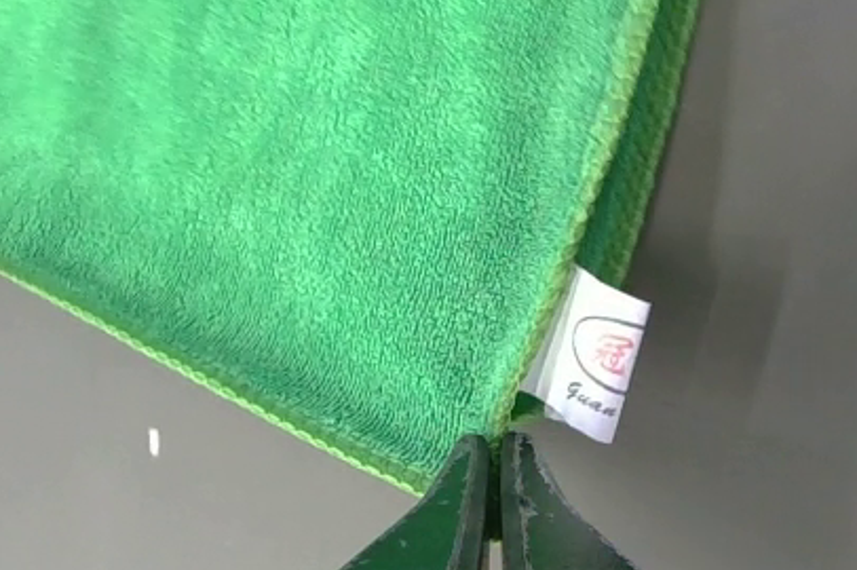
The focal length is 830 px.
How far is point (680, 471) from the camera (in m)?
0.158
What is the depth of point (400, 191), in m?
0.166
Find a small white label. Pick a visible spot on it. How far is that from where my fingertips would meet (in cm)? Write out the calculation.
Where the fingertips would meet: pixel (498, 453), depth ≈ 14.9 cm
Small white label: pixel (604, 355), depth ≈ 14.7 cm
Forward = object depth − fingertip depth = 14.7 − 14.9 = -0.2 cm
Right of the fingertips ≈ 1.9 cm
Down from the fingertips ≈ -1.7 cm
Straight-line distance = √(forward² + right² + down²) = √((-0.2)² + 1.9² + (-1.7)²) = 2.6 cm
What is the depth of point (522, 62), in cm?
15.2
